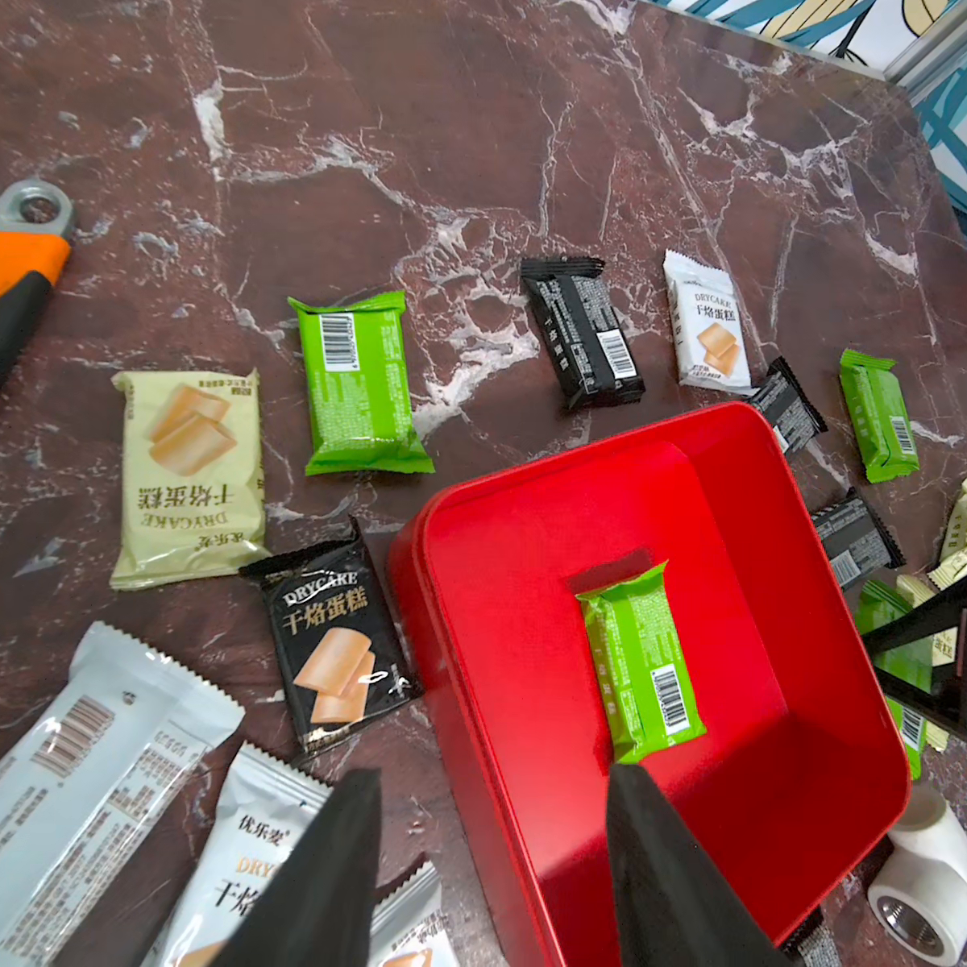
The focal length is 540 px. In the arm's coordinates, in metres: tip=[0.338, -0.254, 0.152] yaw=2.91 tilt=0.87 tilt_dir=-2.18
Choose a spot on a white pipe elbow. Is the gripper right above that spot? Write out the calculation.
White pipe elbow: pixel (926, 871)
Spot straight below the gripper: (359, 727)
Gap right in the picture ≈ 0.283 m
Gap up in the picture ≈ -0.071 m
Picture right, in the arm's axes = (cos(yaw), sin(yaw)) = (cos(2.91), sin(2.91)) = (-0.973, 0.230)
Picture up, in the arm's axes = (-sin(yaw), cos(yaw)) = (-0.230, -0.973)
Move = gap right × picture right + gap up × picture up = 0.283 × (-0.973, 0.230) + (-0.071) × (-0.230, -0.973) = (-0.259, 0.134) m
New position = tip + move = (0.338, -0.254) + (-0.259, 0.134) = (0.079, -0.120) m
Length of the move = √((-0.259)² + 0.134²) = 0.292 m
Lined up (within 0.02 m)? 0.292 ≥ 0.02, so no
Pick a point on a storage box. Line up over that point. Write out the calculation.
Storage box: pixel (516, 587)
Spot straight below the gripper: (359, 727)
Gap right in the picture ≈ 0.071 m
Gap up in the picture ≈ 0.054 m
Picture right, in the arm's axes = (cos(yaw), sin(yaw)) = (cos(2.91), sin(2.91)) = (-0.973, 0.230)
Picture up, in the arm's axes = (-sin(yaw), cos(yaw)) = (-0.230, -0.973)
Move = gap right × picture right + gap up × picture up = 0.071 × (-0.973, 0.230) + 0.054 × (-0.230, -0.973) = (-0.082, -0.036) m
New position = tip + move = (0.338, -0.254) + (-0.082, -0.036) = (0.256, -0.290) m
Length of the move = √((-0.082)² + (-0.036)²) = 0.090 m
Lined up before the move (within 0.02 m)? 0.090 ≥ 0.02, so no
